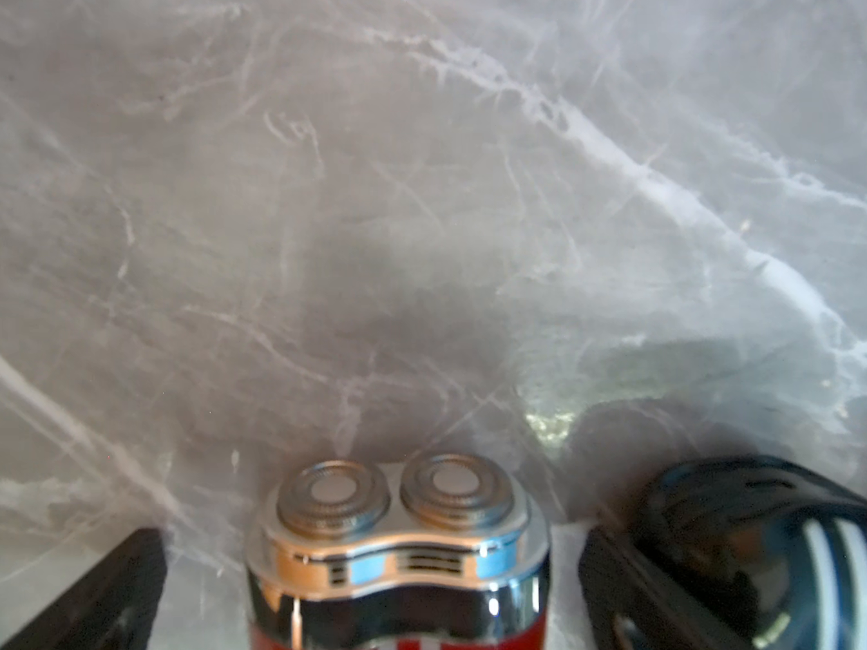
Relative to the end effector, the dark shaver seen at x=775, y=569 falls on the right.
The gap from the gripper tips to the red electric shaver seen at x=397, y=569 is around 2.8 cm.
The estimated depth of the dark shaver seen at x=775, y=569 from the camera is 7.5 cm.
